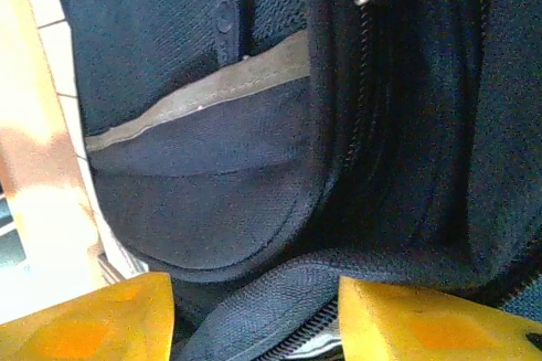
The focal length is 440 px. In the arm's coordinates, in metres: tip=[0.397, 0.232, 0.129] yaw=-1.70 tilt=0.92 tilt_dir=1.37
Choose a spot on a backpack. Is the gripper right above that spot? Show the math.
Backpack: pixel (223, 83)
Spot straight below the gripper: (289, 272)
Gap right in the picture: about -0.067 m
Gap up in the picture: about 0.022 m
Picture right, in the arm's axes = (cos(yaw), sin(yaw)) = (cos(-1.70), sin(-1.70)) = (-0.129, -0.992)
Picture up, in the arm's axes = (-sin(yaw), cos(yaw)) = (0.992, -0.129)
Move = gap right * picture right + gap up * picture up = -0.067 * (-0.129, -0.992) + 0.022 * (0.992, -0.129) = (0.030, 0.064) m
Target = tip + move = (0.397, 0.232) + (0.030, 0.064) = (0.427, 0.296) m
Length of the move = sqrt(0.030^2 + 0.064^2) = 0.071 m
Lined up (within 0.02 m)? 0.071 >= 0.02, so no
